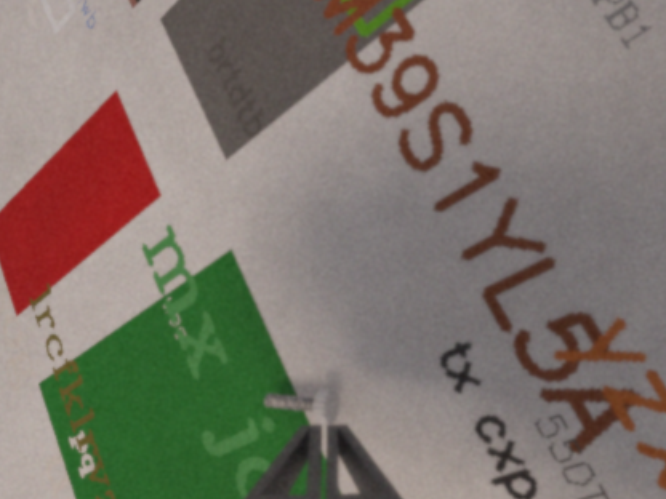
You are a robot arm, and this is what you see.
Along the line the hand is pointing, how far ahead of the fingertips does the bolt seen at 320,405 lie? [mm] 12 millimeters.
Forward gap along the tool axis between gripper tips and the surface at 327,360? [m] 0.02 meters.
